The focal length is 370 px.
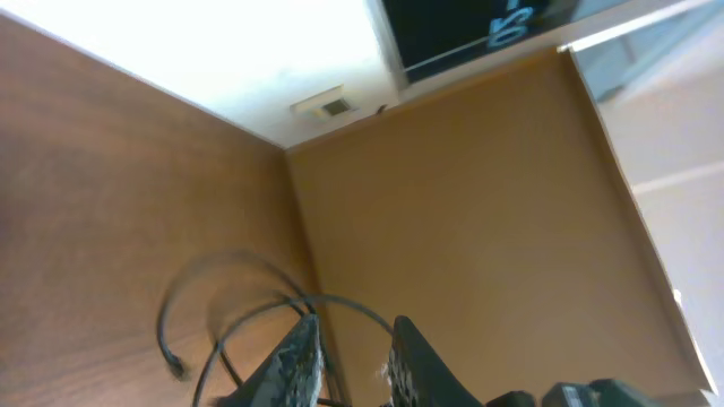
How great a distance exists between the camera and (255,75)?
0.68 metres

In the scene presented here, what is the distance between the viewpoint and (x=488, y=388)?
35.08 inches

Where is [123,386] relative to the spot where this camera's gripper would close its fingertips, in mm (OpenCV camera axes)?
(-265, 169, 310)

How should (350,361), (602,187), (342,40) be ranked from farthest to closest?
(350,361), (602,187), (342,40)

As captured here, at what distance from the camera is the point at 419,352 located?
7.4 cm

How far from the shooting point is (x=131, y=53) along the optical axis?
20.65 inches

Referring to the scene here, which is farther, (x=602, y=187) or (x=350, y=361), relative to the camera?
(x=350, y=361)

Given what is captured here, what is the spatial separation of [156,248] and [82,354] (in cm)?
16.4

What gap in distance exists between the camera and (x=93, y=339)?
0.39 meters

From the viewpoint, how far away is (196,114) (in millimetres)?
700

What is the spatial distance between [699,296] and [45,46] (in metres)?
2.60

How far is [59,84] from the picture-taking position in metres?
0.44

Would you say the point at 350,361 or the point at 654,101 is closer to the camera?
the point at 350,361

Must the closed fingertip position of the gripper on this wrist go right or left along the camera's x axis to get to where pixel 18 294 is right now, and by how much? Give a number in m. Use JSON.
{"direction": "left", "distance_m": 0.320}

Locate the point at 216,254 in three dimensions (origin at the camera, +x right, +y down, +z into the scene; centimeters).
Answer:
(-25.2, 8.7, 63.2)

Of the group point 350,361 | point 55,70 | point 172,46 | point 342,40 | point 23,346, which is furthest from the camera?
point 350,361

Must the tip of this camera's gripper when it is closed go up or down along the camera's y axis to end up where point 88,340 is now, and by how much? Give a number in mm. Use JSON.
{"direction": "down", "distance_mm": 111}

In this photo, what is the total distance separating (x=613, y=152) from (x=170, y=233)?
0.94 meters

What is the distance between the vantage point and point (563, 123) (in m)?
0.91

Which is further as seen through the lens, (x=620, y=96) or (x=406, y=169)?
(x=620, y=96)

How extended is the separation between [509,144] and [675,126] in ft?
4.94

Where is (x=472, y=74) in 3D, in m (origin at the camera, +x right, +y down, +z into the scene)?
(0.297, -0.353, 0.993)

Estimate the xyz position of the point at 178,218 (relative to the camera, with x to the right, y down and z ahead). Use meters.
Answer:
(-0.287, 0.023, 0.568)

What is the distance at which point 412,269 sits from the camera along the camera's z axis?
0.97 meters

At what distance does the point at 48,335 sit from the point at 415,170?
2.685ft

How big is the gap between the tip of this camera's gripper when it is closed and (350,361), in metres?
0.97

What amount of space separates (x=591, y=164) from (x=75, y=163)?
3.273 ft
